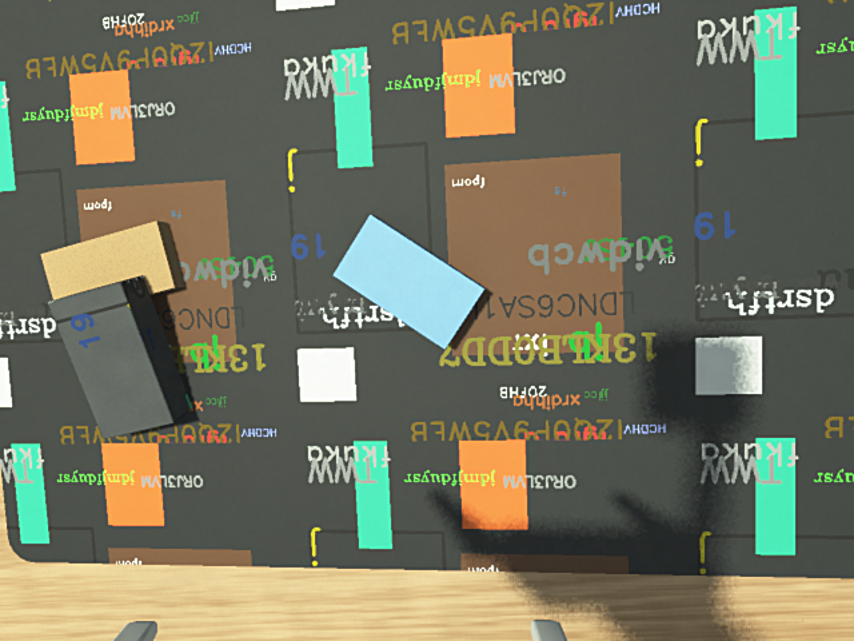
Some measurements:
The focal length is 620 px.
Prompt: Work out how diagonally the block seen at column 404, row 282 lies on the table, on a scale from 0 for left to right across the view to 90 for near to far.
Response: 33 degrees

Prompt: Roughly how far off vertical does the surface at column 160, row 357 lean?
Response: 0 degrees

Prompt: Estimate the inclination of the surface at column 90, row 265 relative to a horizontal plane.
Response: 0 degrees

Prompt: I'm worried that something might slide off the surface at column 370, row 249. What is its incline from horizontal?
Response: 0 degrees

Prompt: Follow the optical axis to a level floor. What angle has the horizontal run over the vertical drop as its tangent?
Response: 9 degrees

